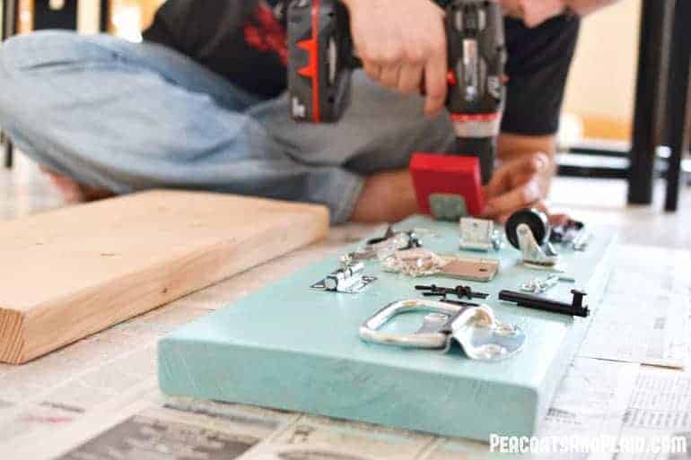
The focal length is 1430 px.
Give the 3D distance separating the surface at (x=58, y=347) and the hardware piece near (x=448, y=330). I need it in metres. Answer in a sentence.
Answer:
I get 0.301m.
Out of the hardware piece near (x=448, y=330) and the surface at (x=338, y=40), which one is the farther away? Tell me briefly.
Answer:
Farther: the surface at (x=338, y=40)
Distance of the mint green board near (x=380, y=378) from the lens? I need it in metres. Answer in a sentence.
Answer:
The mint green board near (x=380, y=378) sits about 0.933m away.
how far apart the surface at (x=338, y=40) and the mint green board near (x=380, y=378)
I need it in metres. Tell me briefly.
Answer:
Roughly 0.527m.
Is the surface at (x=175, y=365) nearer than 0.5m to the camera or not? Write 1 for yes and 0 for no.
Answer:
0
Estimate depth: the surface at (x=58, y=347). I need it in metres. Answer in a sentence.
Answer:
It's roughly 1.062m from the lens.
